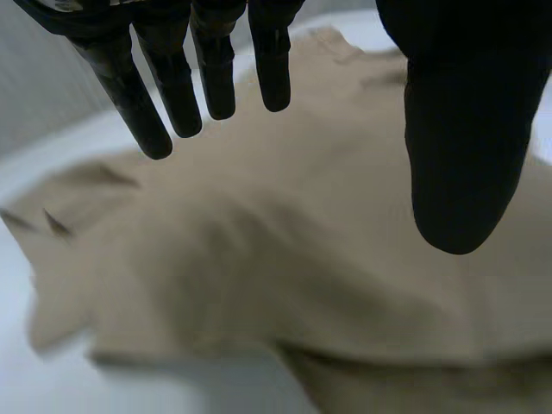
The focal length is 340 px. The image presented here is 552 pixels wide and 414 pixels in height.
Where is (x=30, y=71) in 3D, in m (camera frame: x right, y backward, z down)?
(-0.457, -0.622, -0.257)

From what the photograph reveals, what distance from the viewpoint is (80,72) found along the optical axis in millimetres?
669

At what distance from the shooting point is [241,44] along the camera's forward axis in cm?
84.7

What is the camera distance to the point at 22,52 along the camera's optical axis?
60.6 centimetres

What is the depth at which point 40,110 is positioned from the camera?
2.135 feet

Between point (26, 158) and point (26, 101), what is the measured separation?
11.1cm

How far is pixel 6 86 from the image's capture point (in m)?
0.610

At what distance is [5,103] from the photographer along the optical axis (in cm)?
61.7

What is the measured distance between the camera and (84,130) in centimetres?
65.9

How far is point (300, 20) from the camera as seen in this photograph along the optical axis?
0.923m

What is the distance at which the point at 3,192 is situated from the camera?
54.0 cm

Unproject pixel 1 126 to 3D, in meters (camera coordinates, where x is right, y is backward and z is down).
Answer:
(-0.513, -0.625, -0.156)

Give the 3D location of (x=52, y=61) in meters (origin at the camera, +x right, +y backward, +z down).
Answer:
(-0.426, -0.636, -0.281)
